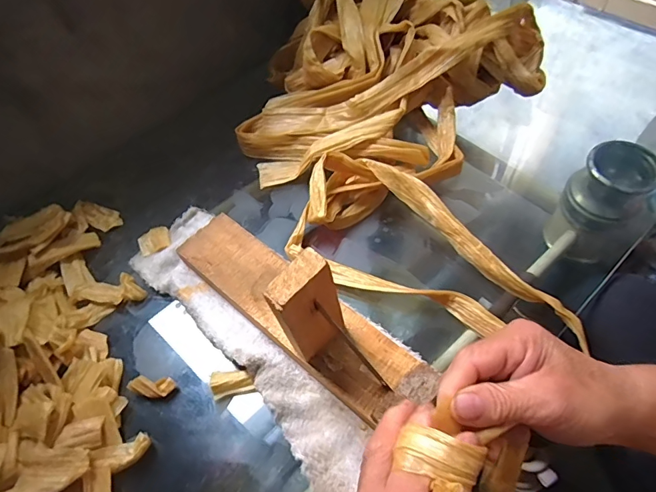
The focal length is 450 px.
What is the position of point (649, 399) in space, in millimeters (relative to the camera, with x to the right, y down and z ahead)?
(191, 91, 266)

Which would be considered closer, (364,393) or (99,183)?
(364,393)

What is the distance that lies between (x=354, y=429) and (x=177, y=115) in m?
0.436

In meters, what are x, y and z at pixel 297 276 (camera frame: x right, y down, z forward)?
(-0.019, 0.019, 0.278)

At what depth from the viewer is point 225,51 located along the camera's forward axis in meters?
0.559

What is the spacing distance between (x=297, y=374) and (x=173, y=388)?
0.103 meters

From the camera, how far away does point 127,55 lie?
1.618 ft

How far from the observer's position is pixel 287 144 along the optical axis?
50.8 centimetres

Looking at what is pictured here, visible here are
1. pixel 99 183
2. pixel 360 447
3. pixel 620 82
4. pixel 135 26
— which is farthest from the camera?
pixel 620 82

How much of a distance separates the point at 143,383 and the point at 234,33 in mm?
422

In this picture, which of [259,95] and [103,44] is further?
[259,95]

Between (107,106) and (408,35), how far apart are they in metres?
0.349

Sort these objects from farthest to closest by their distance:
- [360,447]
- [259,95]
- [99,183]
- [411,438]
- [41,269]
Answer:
[259,95], [99,183], [41,269], [360,447], [411,438]

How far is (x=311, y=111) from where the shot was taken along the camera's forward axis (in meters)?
0.506

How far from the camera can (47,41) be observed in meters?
0.429

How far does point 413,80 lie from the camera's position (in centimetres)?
48.4

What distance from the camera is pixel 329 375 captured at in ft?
1.126

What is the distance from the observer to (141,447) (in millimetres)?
334

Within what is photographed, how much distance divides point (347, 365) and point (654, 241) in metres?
0.425

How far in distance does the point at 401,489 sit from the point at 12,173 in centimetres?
49.7

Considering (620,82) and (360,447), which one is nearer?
(360,447)

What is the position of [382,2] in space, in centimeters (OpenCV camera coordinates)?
(6.6, -29.5, 54.3)

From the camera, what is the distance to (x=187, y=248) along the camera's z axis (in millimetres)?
421
